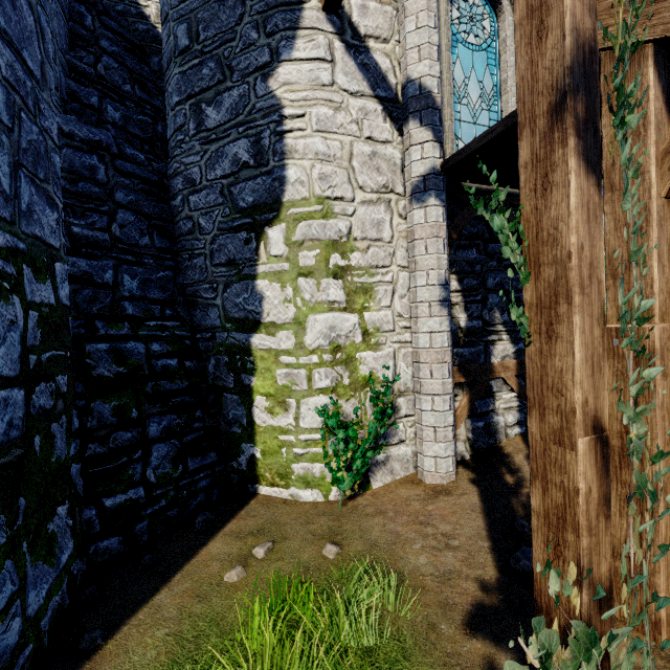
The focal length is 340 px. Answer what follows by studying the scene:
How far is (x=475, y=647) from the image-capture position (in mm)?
2803

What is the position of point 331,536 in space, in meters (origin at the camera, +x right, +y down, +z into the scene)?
(-0.05, 2.63, 4.38)

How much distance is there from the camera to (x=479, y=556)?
3.79 m

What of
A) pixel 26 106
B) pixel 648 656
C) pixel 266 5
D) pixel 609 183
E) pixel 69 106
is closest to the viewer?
pixel 648 656

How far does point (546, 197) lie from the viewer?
6.45 feet

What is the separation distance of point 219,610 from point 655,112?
581 cm

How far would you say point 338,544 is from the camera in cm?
420

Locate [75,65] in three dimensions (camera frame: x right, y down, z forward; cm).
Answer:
(-457, -476, 591)

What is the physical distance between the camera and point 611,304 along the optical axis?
9.73 feet

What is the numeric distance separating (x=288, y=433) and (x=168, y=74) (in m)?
6.90

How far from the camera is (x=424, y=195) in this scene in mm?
5211

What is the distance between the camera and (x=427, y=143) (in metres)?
5.16

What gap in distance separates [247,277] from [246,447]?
2858mm

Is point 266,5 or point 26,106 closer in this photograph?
point 26,106

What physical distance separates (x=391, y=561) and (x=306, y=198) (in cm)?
500

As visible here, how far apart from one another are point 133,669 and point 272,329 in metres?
3.92

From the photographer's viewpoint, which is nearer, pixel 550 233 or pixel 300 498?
pixel 550 233

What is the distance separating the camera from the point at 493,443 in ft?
20.0

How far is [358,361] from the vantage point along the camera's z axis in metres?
5.38

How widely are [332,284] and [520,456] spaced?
4.28m

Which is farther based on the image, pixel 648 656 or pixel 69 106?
pixel 69 106

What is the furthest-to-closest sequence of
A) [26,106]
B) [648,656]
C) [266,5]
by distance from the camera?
[266,5], [26,106], [648,656]

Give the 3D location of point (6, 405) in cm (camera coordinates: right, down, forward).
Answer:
(-257, 55, 262)
